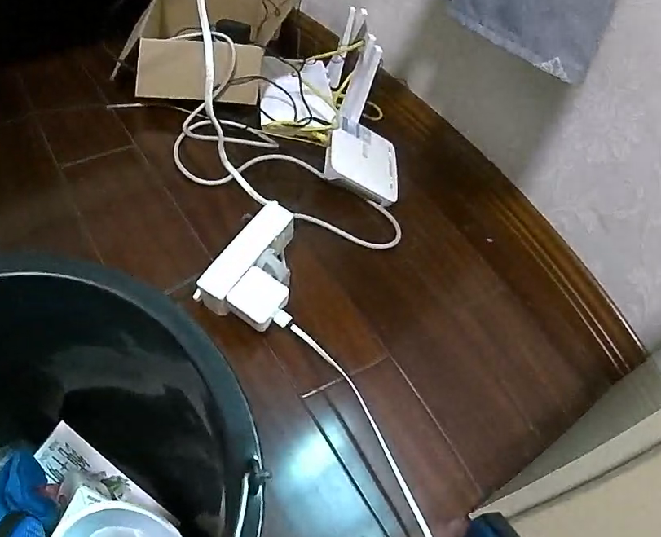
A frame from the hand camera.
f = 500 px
Q1. how far away is pixel (264, 411) from pixel (255, 292)
[centimeters] Use a full sentence.
A1. A string stretched from pixel (255, 292) to pixel (264, 411) would measure 11.9 centimeters.

Q2. Can you tell how far pixel (255, 292) is from the camera in centimeters? Use a full sentence.
A2. Pixel (255, 292) appears at a camera distance of 50.1 centimeters.

Q3. Ranking pixel (298, 336) and pixel (403, 530) by distance from the camera, which comes out farther? Use a full sentence.
A3. Given pixel (298, 336) and pixel (403, 530), the farther one from the lens is pixel (298, 336).

Q4. Looking at this photo, what's the depth of pixel (264, 411) in centimeters? Use a full sentence.
A4. Along the camera's viewing axis, pixel (264, 411) is 47.9 centimeters out.

Q5. is pixel (482, 195) nearer to camera compared to pixel (10, 481)
Yes or no?
A5. No

Q6. From this vantage point, how far off is pixel (609, 165) in centimeters? Use a full sentence.
A6. The distance between the lens and pixel (609, 165) is 59.4 centimeters.

